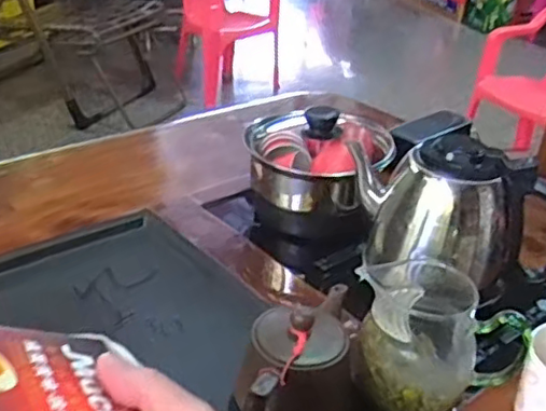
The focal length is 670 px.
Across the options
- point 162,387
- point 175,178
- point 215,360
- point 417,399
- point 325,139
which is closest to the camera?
point 162,387

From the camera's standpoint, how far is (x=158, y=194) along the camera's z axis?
2.547ft

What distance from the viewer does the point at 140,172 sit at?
82.2 centimetres

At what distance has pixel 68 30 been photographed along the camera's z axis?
2.733 metres

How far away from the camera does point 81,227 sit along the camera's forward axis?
72.0 cm

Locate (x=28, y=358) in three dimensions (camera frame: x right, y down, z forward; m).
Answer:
(-0.110, 0.069, 0.301)

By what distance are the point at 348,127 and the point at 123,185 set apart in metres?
0.270

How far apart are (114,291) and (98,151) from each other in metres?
0.283

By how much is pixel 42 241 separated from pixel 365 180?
0.336m

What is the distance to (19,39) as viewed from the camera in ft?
8.947

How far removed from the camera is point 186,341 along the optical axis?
1.927 ft

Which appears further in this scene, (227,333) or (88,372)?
(227,333)

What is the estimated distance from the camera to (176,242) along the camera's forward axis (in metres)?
0.707

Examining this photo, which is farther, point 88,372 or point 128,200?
point 128,200

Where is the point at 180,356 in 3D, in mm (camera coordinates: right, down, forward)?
(-79, 129, 574)

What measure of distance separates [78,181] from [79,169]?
0.029m

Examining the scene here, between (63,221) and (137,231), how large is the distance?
8.0cm

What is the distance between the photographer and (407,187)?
2.007 ft

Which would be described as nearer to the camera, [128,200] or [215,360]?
[215,360]

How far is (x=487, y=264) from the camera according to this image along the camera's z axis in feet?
2.050

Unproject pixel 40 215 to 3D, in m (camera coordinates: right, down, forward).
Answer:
(-0.251, 0.011, 0.725)

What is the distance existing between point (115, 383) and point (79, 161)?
1.848ft

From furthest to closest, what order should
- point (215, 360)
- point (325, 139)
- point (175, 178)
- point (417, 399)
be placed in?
point (175, 178)
point (325, 139)
point (215, 360)
point (417, 399)
